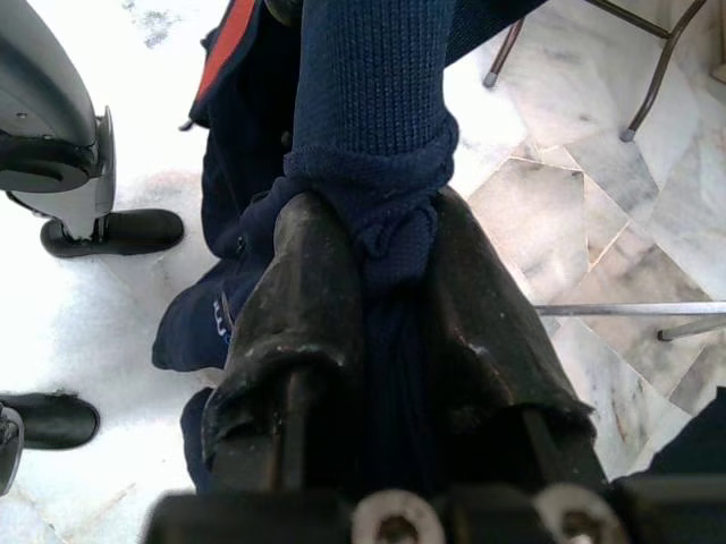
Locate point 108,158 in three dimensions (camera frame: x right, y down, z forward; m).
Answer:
(-0.226, -0.094, 0.400)

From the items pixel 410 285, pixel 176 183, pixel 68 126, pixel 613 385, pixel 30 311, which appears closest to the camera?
pixel 410 285

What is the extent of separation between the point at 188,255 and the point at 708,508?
745 mm

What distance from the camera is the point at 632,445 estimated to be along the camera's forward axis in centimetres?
93.7

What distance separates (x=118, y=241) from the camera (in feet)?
2.190

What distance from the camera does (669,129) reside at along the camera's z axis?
1.161 meters

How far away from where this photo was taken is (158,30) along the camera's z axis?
799mm

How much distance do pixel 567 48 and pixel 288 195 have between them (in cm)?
125.0

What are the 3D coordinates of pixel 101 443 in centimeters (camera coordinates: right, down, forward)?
(-36.7, 25.1, 63.1)

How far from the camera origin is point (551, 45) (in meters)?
1.082

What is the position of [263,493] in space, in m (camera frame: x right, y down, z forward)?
(-0.013, 0.028, 0.056)

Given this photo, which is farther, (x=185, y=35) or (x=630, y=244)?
(x=630, y=244)

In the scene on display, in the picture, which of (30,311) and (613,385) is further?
(613,385)

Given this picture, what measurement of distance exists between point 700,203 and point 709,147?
6.93 inches

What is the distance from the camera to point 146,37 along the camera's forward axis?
79.0 cm

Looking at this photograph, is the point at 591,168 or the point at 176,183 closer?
the point at 176,183

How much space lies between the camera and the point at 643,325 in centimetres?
100.8

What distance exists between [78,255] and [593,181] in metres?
1.032

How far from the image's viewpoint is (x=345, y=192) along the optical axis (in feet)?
0.224

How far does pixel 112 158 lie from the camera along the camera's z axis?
41.1 cm

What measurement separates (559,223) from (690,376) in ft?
1.527

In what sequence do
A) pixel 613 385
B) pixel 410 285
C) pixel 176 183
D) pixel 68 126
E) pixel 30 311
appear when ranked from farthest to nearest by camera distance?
1. pixel 613 385
2. pixel 176 183
3. pixel 30 311
4. pixel 68 126
5. pixel 410 285

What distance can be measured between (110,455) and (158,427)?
6.8cm
